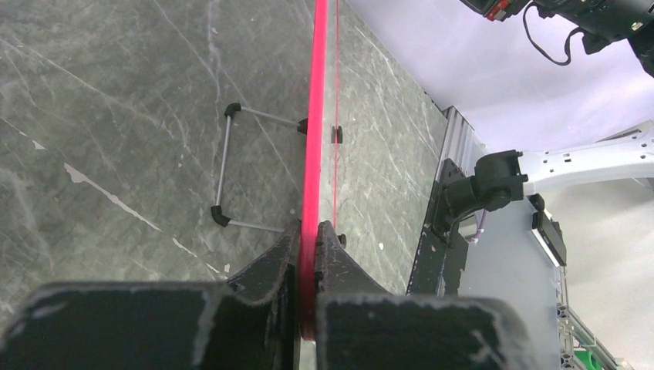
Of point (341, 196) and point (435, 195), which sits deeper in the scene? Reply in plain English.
Of point (341, 196) and point (435, 195), the one with the larger depth is point (435, 195).
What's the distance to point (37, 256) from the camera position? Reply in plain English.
In camera coordinates, point (37, 256) has a depth of 26 cm.
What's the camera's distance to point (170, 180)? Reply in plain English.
Point (170, 180) lies at roughly 34 cm from the camera.
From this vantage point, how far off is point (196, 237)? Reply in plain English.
The range from the camera to point (196, 237) is 34 cm.
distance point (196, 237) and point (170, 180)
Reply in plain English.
As the crow flies, point (196, 237) to point (170, 180) is 7 cm.
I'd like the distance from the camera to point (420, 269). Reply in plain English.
The distance between the lens and point (420, 269) is 54 cm.
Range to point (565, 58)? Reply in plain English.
Measured from the camera, point (565, 58) is 67 cm away.
